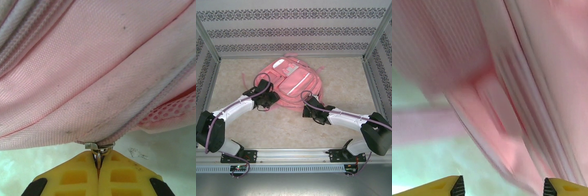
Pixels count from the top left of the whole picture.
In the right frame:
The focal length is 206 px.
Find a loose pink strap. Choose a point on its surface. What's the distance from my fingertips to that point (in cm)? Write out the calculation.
Where the fingertips would meet: at (504, 187), depth: about 9.4 cm
Loose pink strap: at (397, 128), depth: about 14.8 cm
Ahead = object depth - fingertip depth = 14.8 - 9.4 = 5.4 cm
Right of the fingertips: about -7.8 cm
Down from the fingertips: about -2.2 cm
Straight-line distance = sqrt(ahead^2 + right^2 + down^2) = sqrt(5.4^2 + (-7.8)^2 + (-2.2)^2) = 9.7 cm
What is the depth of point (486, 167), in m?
0.193
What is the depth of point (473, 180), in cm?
18.9
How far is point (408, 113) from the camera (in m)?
0.150
